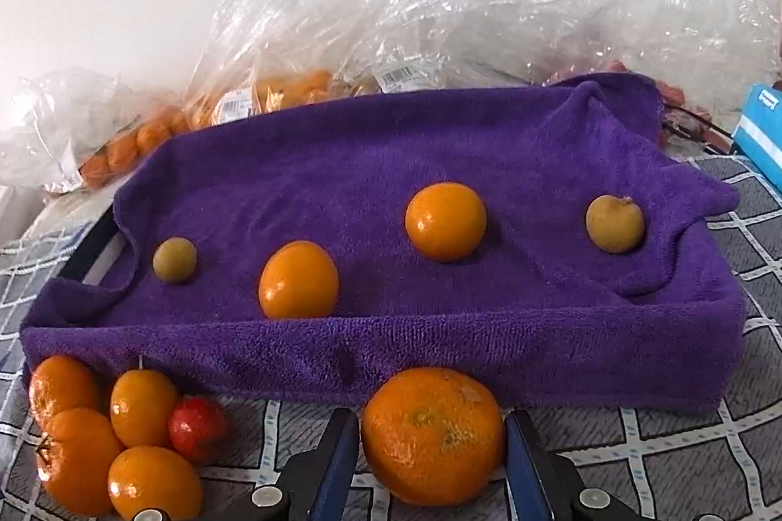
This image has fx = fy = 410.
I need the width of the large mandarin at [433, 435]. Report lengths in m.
0.039 meters, roughly.

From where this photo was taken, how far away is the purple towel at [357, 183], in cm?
22.9 centimeters, roughly.

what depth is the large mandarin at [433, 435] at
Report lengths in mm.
About 102 millimeters.

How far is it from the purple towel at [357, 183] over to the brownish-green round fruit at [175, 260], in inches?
~4.4 inches

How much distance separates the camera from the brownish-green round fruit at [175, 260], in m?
About 0.177 meters.

